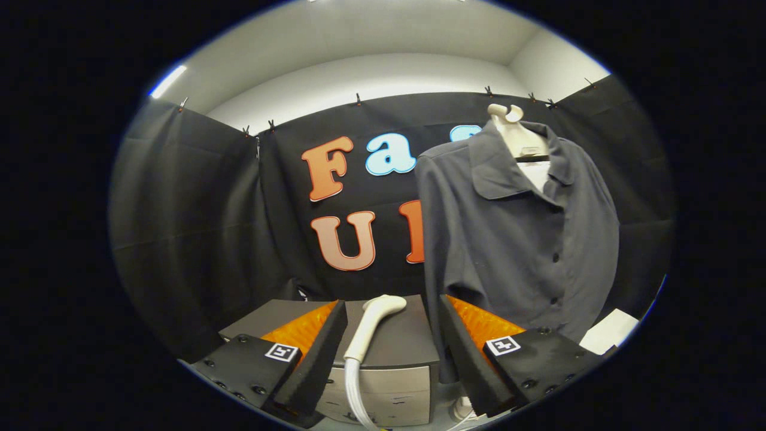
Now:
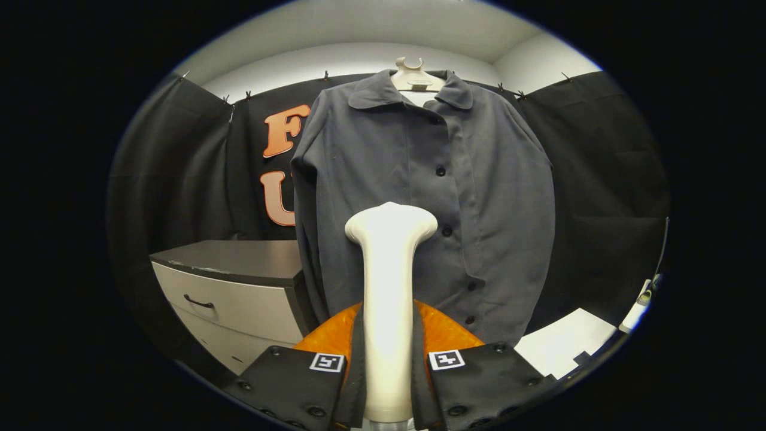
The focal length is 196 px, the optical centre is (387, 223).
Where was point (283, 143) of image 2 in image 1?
[330, 185]
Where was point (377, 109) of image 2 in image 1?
[507, 198]
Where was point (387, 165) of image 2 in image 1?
[523, 260]
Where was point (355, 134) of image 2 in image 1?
[493, 230]
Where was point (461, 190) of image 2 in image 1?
[567, 270]
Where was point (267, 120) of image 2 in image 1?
[304, 155]
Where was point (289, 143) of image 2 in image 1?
[339, 185]
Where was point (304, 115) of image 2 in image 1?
[345, 149]
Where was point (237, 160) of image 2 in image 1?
[277, 203]
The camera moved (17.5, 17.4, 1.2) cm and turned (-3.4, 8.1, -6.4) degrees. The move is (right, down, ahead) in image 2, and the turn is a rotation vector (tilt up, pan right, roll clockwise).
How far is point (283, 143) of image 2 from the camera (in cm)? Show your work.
In image 1: (330, 185)
Lens distortion: too large to triangulate
Depth ≈ 89.5 cm
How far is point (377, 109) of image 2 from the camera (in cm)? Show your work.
In image 1: (507, 198)
Lens distortion: too large to triangulate
Depth ≈ 28.0 cm
